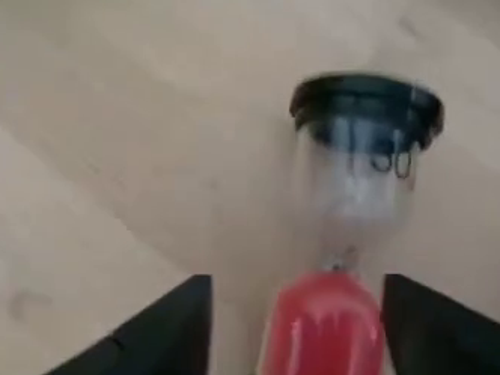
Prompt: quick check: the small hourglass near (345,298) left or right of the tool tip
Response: Right, judging by the image.

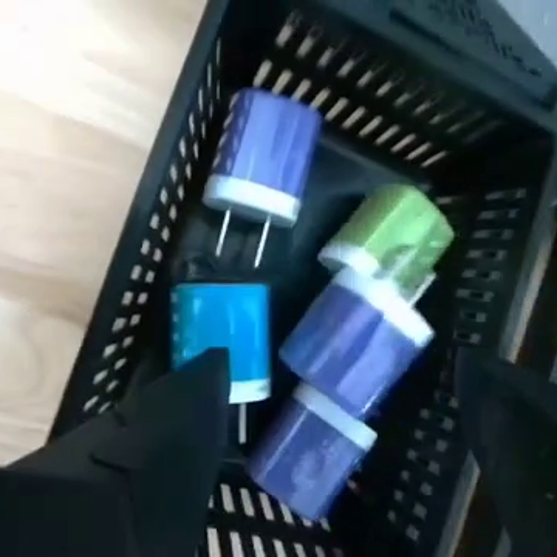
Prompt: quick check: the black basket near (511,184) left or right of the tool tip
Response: Right, judging by the image.

